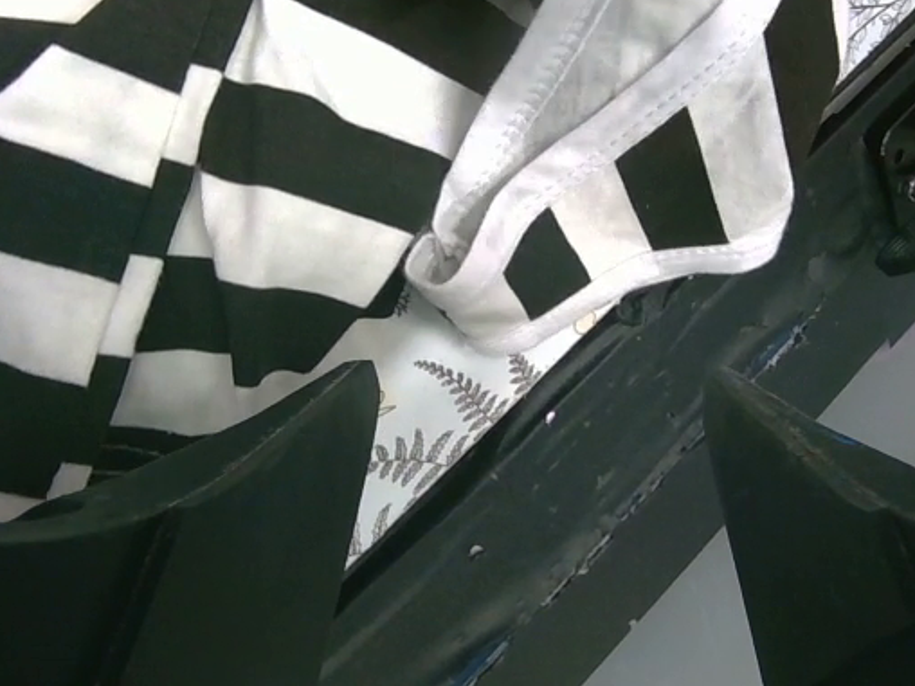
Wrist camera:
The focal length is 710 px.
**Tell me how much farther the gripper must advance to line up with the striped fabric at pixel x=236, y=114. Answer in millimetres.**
30 millimetres

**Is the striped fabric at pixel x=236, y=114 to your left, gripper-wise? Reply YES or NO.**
YES

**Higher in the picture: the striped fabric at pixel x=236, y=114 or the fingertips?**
the striped fabric at pixel x=236, y=114

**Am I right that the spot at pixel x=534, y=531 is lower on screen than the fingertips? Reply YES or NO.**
YES

